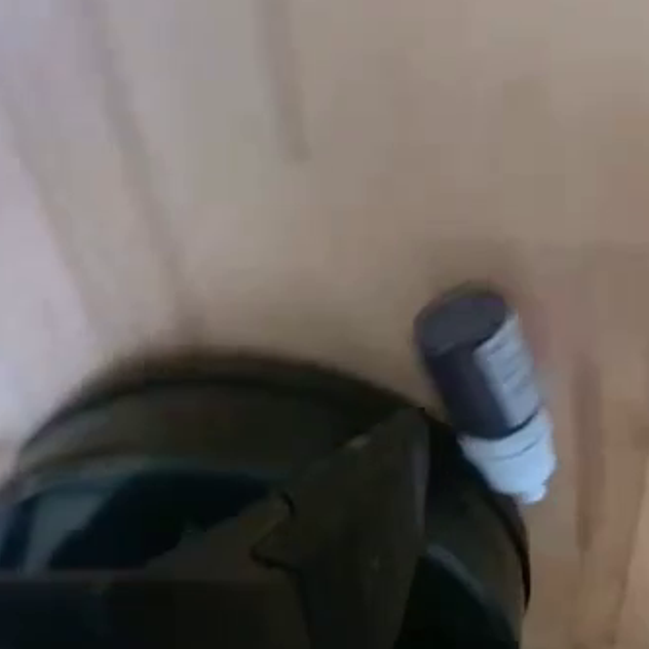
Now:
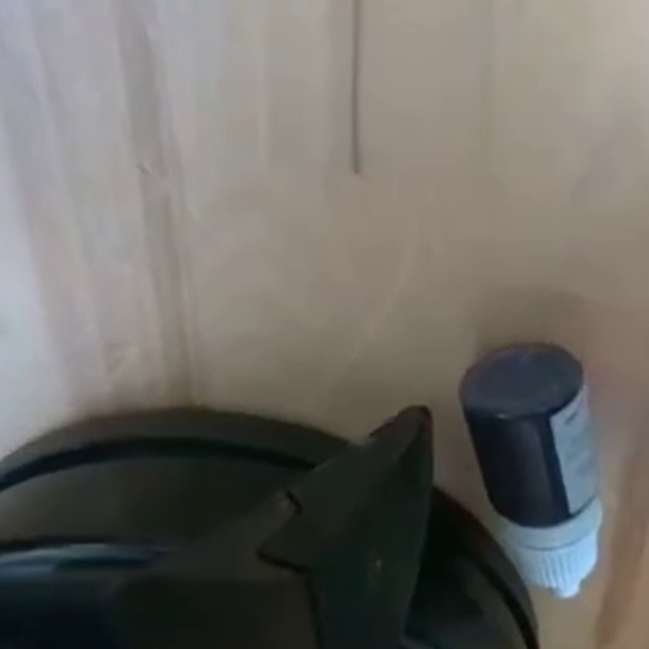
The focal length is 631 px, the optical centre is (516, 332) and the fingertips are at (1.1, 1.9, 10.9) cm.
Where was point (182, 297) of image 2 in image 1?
[182, 272]
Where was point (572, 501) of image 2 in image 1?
[512, 417]
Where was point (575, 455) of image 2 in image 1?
[510, 375]
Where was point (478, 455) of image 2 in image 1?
[435, 380]
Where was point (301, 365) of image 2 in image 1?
[286, 313]
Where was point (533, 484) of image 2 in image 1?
[477, 405]
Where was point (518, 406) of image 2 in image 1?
[452, 342]
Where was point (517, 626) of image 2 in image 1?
[501, 524]
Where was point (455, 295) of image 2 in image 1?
[400, 248]
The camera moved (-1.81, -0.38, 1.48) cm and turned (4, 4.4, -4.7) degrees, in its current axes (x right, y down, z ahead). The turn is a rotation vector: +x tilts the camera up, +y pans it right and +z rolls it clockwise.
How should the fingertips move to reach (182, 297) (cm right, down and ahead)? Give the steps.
In image 1: (182, 272)
Lens distortion: small
With the camera's turn undone = (182, 272) rotated by (-4, -4.4, 4.7) degrees = (124, 284)
Shift in x = 124 − 182 = -58 px
Pixels from centre = 124 − 516 = -392 px
Depth = (focal length × move right − pixels from centre × move ahead) ÷ shift = (631 × (-1.81) − (-392) × 1.48) ÷ (-58) = (-1142.11 − (-580.16)) ÷ (-58) = -561.95 ÷ (-58) = 9.7 cm
Right of the camera = (x − centre x) × depth ÷ focal length = (182 − 516) × 9.7 ÷ 631 = -5.1 cm
Down from the camera = (y − centre y) × depth ÷ focal length = (297 − 332) × 9.7 ÷ 631 = -0.5 cm
From the fingertips = (right, down, depth) − fingertips = (-5.1, -0.5, 9.7) − (1.1, 1.9, 10.9) = (-6.2, -2.4, -1.2) cm
Would closing now pinch that exact spot? no
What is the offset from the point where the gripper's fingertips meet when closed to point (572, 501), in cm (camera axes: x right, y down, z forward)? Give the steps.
In image 1: (512, 417)
Lens distortion: small
With the camera's turn undone = (512, 417) rotated by (-4, -4.4, 4.7) degrees = (454, 460)
Shift in x = 454 − 572 = -118 px
Pixels from centre = 454 − 516 = -62 px
Depth = (focal length × move right − pixels from centre × move ahead) ÷ shift = (631 × (-1.81) − (-62) × 1.48) ÷ (-118) = (-1142.11 − (-91.76)) ÷ (-118) = -1050.35 ÷ (-118) = 8.9 cm
Right of the camera = (x − centre x) × depth ÷ focal length = (572 − 516) × 8.9 ÷ 631 = 0.8 cm
Down from the camera = (y − centre y) × depth ÷ focal length = (501 − 332) × 8.9 ÷ 631 = 2.4 cm
From the fingertips = (right, down, depth) − fingertips = (0.8, 2.4, 8.9) − (1.1, 1.9, 10.9) = (-0.3, 0.5, -2.0) cm
Would closing now pinch that exact spot? yes
